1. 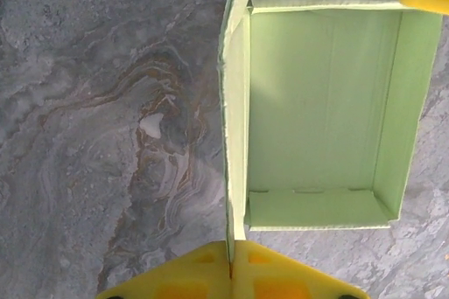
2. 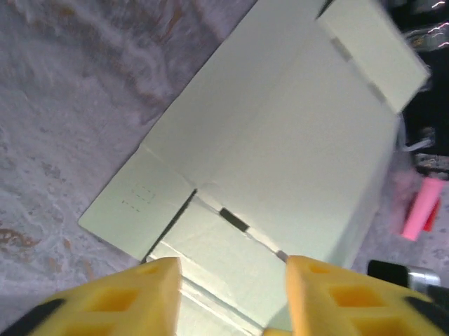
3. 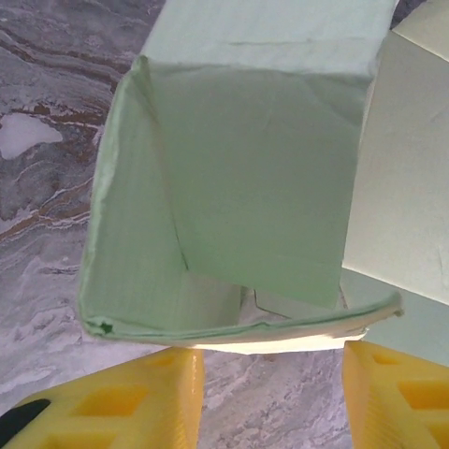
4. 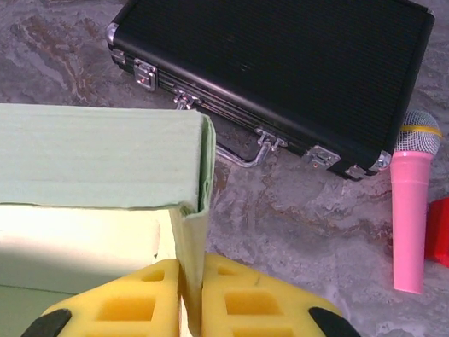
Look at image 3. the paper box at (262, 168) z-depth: 70 mm.
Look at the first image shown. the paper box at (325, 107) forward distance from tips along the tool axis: 167 mm.
